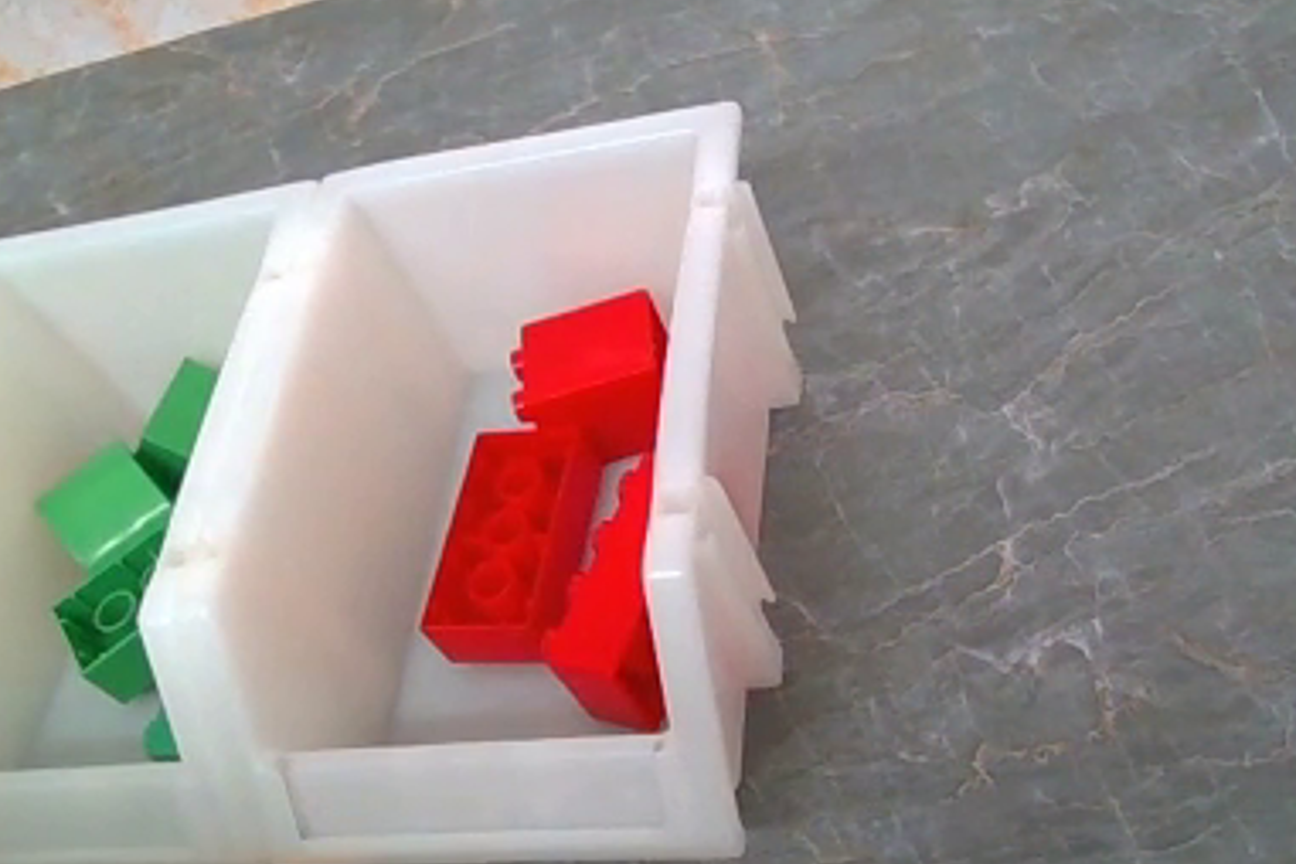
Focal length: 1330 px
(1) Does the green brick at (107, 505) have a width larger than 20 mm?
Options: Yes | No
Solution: Yes
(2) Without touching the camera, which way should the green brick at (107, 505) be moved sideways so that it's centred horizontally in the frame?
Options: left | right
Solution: right
